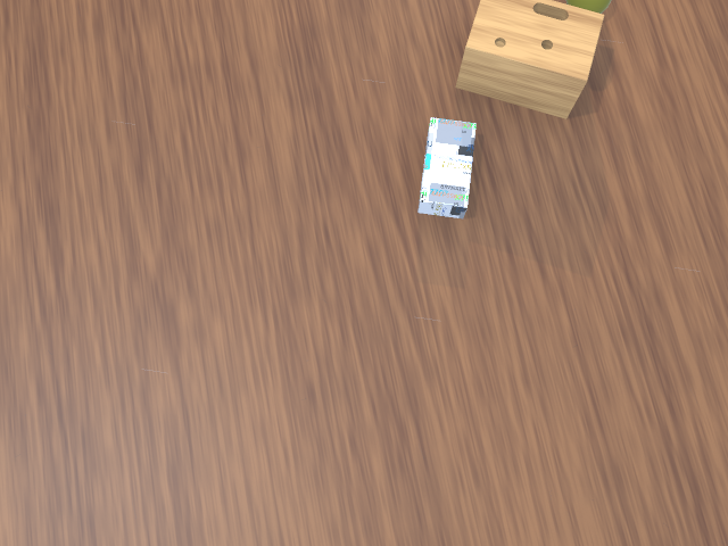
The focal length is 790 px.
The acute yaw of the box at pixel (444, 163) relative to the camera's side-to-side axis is 82°.
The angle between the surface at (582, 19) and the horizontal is 0°.
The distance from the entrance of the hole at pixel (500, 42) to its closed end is 0.004 m.
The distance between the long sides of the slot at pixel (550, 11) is 0.010 m.
